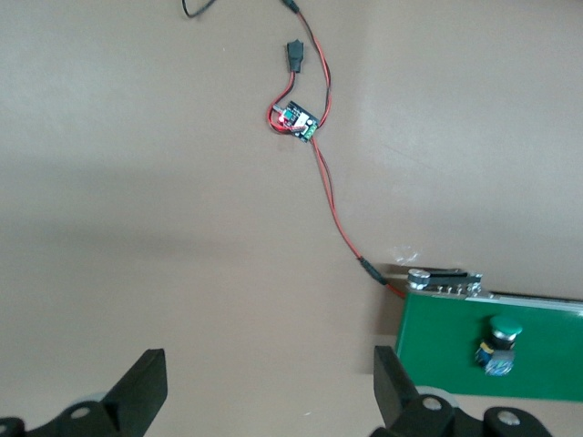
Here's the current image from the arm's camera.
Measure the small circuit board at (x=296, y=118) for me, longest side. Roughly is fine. 5 centimeters
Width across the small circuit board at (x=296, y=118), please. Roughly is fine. 3 centimeters
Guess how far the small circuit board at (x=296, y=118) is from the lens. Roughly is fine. 48 centimeters
